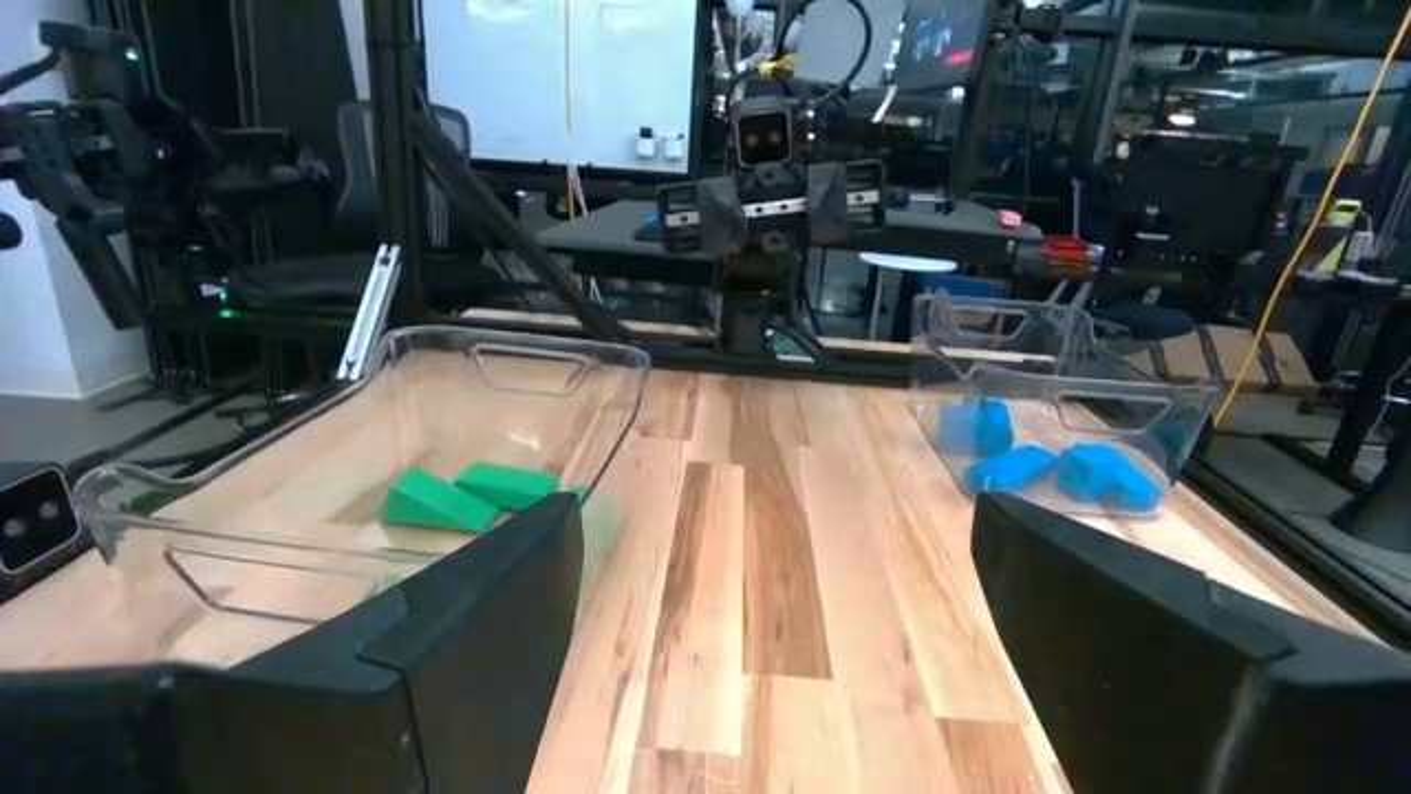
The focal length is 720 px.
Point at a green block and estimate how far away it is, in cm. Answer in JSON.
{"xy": [428, 503], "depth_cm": 43.1}
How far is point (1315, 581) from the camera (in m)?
0.453
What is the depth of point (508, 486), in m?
0.463
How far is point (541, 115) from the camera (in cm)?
315.2
